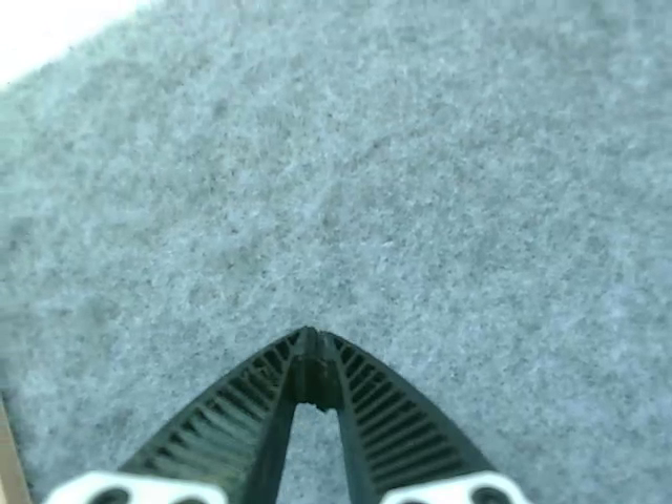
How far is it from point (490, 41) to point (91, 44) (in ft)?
0.460

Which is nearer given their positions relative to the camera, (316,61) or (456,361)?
(456,361)

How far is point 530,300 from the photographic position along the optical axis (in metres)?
0.135

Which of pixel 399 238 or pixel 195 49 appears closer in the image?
pixel 399 238

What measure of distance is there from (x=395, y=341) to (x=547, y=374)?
4.2 cm

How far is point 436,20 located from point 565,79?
0.147 feet

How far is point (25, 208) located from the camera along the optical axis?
0.162 metres

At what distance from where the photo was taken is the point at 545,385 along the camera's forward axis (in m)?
0.129

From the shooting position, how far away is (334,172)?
0.489 feet

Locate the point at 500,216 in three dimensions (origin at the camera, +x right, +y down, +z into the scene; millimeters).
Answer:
(45, -11, 140)

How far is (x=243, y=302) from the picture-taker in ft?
0.478

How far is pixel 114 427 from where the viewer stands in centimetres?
14.3

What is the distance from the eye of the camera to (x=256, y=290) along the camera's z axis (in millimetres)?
146

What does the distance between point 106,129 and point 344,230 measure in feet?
0.301

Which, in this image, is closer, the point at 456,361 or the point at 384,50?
the point at 456,361

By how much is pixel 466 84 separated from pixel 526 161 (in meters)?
0.031

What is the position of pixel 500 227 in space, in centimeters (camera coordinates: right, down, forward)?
(4.5, -0.7, 14.0)

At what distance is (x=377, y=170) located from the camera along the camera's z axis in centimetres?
14.7

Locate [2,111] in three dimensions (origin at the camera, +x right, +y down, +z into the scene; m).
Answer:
(-0.125, -0.051, 0.171)

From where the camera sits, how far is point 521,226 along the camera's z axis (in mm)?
139

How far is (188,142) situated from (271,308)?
0.063m
